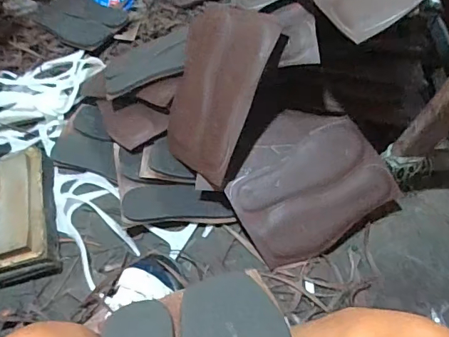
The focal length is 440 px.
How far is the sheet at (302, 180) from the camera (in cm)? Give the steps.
Endpoints: (240, 225), (364, 136)
Actual size ≈ 24.2 cm
Size in pixels = sqrt((364 - 240)^2 + (225 - 136)^2) = 153 px
Depth = focal length * actual size / size in pixels = 440 * 24.2 / 153 = 69.6 cm
